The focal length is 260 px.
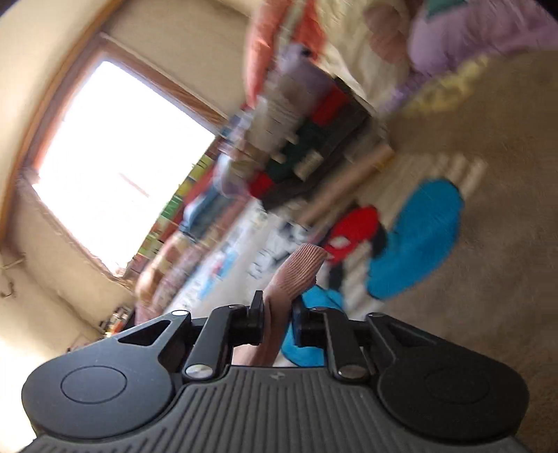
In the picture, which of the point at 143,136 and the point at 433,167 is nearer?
the point at 433,167

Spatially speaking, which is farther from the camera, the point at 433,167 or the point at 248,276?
the point at 248,276

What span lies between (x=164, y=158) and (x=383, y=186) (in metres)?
1.839

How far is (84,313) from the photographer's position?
6.411 feet

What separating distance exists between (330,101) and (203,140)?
1.680 m

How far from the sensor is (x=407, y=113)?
263 mm

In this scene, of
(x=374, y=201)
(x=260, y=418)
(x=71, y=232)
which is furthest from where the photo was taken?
(x=71, y=232)

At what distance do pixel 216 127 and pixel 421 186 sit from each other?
1.682 metres

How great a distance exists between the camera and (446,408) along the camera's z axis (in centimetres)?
3.8

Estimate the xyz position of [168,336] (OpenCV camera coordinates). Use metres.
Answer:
(-0.031, 0.030, 0.068)

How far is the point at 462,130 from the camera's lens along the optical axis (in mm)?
152

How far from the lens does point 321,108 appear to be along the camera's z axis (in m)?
0.262

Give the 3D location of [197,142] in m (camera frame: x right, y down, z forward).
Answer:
(-0.558, -0.667, 1.738)

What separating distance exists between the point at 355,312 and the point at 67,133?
246.7cm

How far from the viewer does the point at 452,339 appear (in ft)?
0.285

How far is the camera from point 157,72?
1.453 meters

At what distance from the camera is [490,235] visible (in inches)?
3.76
